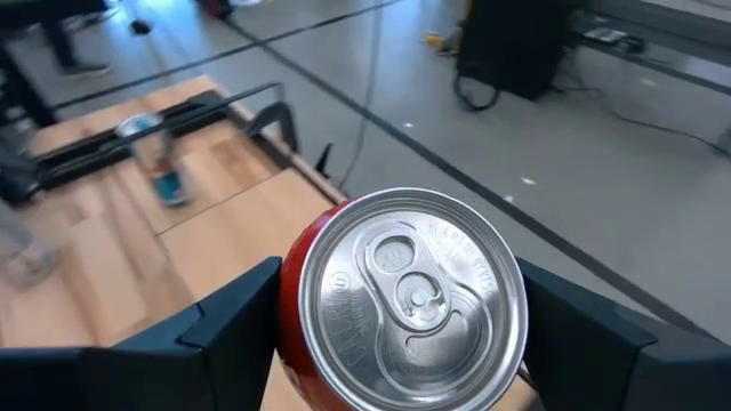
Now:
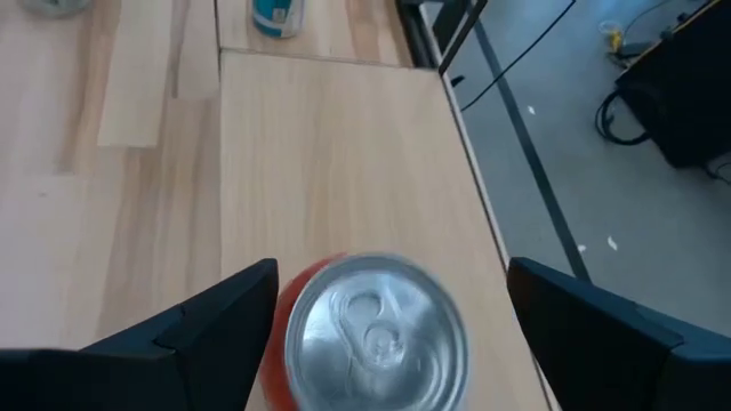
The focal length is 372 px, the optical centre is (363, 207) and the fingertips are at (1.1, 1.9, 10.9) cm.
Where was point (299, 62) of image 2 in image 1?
[207, 212]
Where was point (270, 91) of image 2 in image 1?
[200, 241]
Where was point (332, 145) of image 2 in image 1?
[253, 248]
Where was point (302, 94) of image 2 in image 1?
[219, 231]
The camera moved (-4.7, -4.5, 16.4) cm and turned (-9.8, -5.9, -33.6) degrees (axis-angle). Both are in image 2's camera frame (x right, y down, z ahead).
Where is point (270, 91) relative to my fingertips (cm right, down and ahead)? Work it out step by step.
In image 1: (200, 241)
Lens distortion: small
Without the rotation = (200, 241) rotated by (9.8, 5.9, 33.6) degrees = (265, 97)
Shift in y = 97 - 91 = 6 px, too small to triangulate
Estimated depth ≈ 29.1 cm
Right of the camera = (x - centre x) * depth / focal length = (270 - 363) * 29.1 / 372 = -7.3 cm
Down from the camera = (y - centre y) * depth / focal length = (91 - 207) * 29.1 / 372 = -9.1 cm
Offset = (right, down, depth) - fingertips = (-7.3, -9.1, 29.1) - (1.1, 1.9, 10.9) = (-8.4, -11.0, 18.2) cm
Would closing now pinch that exact spot? no
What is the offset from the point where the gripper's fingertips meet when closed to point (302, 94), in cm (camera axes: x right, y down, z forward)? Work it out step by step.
In image 1: (219, 231)
Lens distortion: small
Without the rotation = (219, 231) rotated by (9.8, 5.9, 33.6) degrees = (286, 99)
Shift in x = 286 - 302 = -16 px
Pixels from centre = 286 - 363 = -77 px
Depth = (focal length * move right - pixels from centre * move ahead) / shift = (372 * (-4.7) - (-77) * 16.4) / (-16) = (-1748.4 - (-1262.8)) / (-16) = -485.6 / (-16) = 30.4 cm
Right of the camera = (x - centre x) * depth / focal length = (302 - 363) * 30.4 / 372 = -5.0 cm
Down from the camera = (y - centre y) * depth / focal length = (94 - 207) * 30.4 / 372 = -9.2 cm
Offset = (right, down, depth) - fingertips = (-5.0, -9.2, 30.4) - (1.1, 1.9, 10.9) = (-6.1, -11.1, 19.5) cm
Would closing now pinch that exact spot? no
